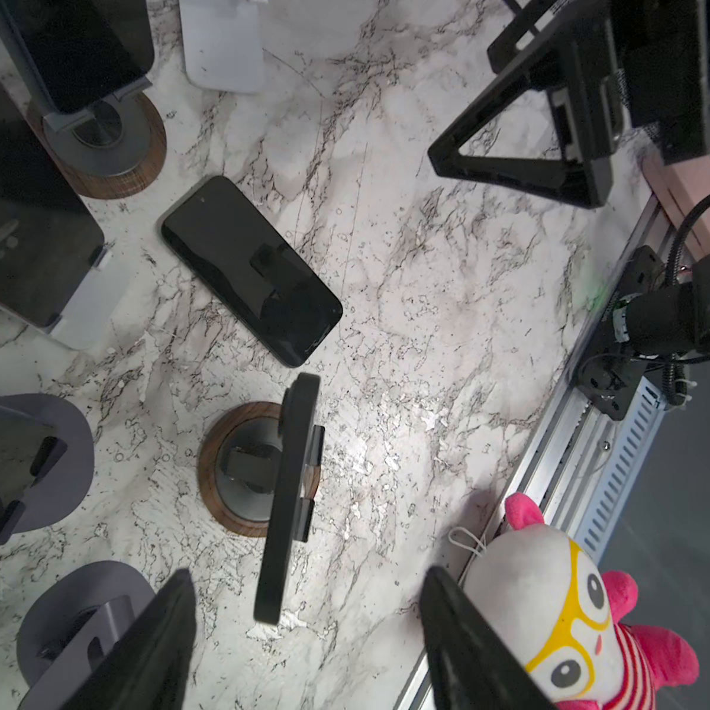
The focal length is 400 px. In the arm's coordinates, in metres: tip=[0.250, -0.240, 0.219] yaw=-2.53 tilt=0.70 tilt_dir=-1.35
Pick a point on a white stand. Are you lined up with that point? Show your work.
White stand: at (237, 52)
Where the gripper would land, going straight down: (284, 571)
Error right in the image ≈ 0.007 m (as if seen from straight overhead; perspective puts the point's pixel left of the landing spot)
Error up in the image ≈ 0.334 m
Image right, in the arm's axes = (cos(yaw), sin(yaw)) = (cos(-2.53), sin(-2.53)) = (-0.819, -0.574)
Image up, in the arm's axes = (-sin(yaw), cos(yaw)) = (0.574, -0.819)
Move = error right × image right + error up × image up = 0.007 × (-0.819, -0.574) + 0.334 × (0.574, -0.819) = (0.186, -0.278) m
New position = tip + move = (0.250, -0.240) + (0.186, -0.278) = (0.436, -0.518) m
Length of the move = √(0.186² + (-0.278)²) = 0.334 m
Lined up (within 0.02 m)? 0.334 ≥ 0.02, so no
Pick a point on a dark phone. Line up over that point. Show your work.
Dark phone: at (87, 40)
Where the gripper would land, going straight down: (284, 571)
Error right in the image ≈ -0.084 m
Error up in the image ≈ 0.234 m
Image right, in the arm's axes = (cos(yaw), sin(yaw)) = (cos(-2.53), sin(-2.53)) = (-0.819, -0.574)
Image up, in the arm's axes = (-sin(yaw), cos(yaw)) = (0.574, -0.819)
Move = error right × image right + error up × image up = -0.084 × (-0.819, -0.574) + 0.234 × (0.574, -0.819) = (0.203, -0.143) m
New position = tip + move = (0.250, -0.240) + (0.203, -0.143) = (0.453, -0.383) m
Length of the move = √(0.203² + (-0.143)²) = 0.248 m
Lined up before moving (within 0.02 m)? 0.248 ≥ 0.02, so no
